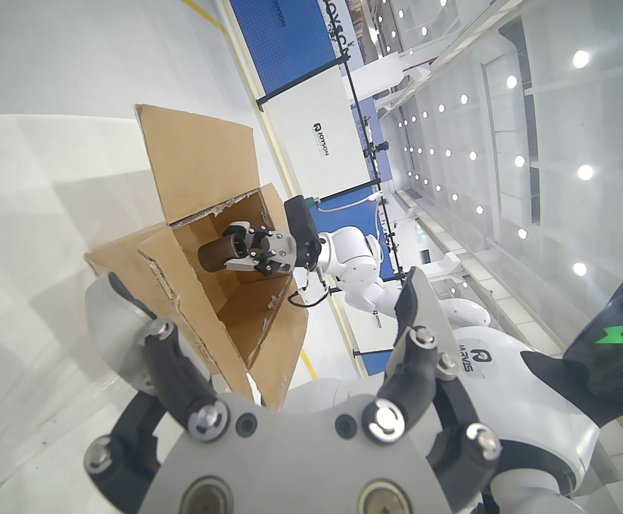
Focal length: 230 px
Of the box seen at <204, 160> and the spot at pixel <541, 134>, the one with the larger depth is the spot at pixel <541, 134>.
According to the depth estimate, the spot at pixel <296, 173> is 311cm from the camera.
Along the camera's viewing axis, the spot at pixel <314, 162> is 297cm out.
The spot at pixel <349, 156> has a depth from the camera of 286cm.
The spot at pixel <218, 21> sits 235cm from the camera.
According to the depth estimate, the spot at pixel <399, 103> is 663cm from the camera.
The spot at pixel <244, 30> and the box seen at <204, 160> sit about 334cm from each other.
